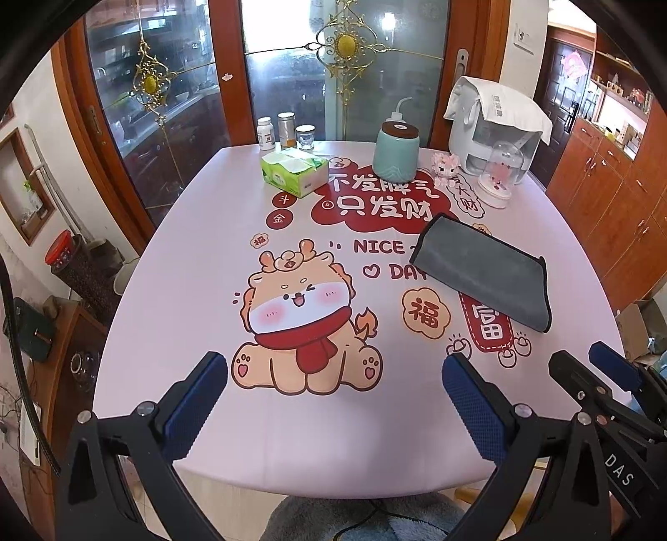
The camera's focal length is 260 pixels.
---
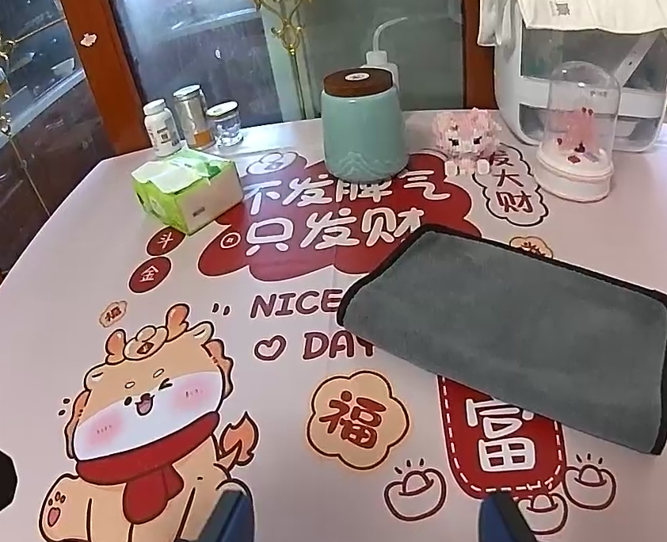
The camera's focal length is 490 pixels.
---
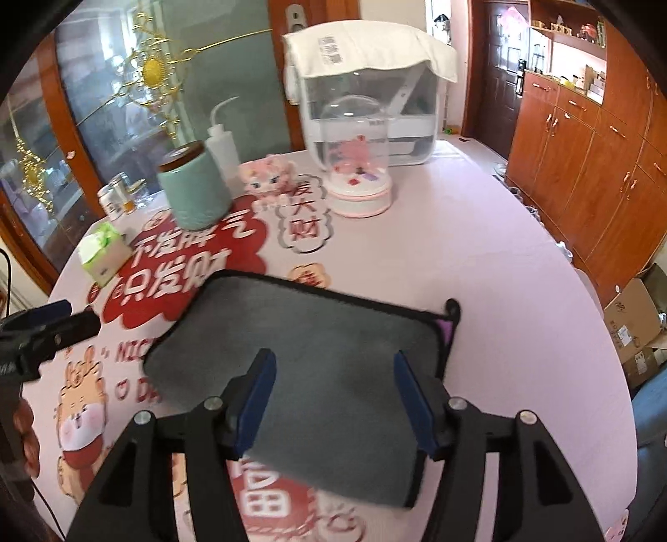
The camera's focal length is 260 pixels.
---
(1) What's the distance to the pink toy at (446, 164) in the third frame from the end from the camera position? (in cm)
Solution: 54.9 centimeters
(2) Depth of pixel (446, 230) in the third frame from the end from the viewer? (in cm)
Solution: 47.5 centimeters
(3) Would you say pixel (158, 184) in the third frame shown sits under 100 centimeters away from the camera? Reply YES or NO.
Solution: YES
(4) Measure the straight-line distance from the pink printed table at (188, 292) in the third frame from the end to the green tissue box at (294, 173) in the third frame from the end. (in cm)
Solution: 31.8 centimeters
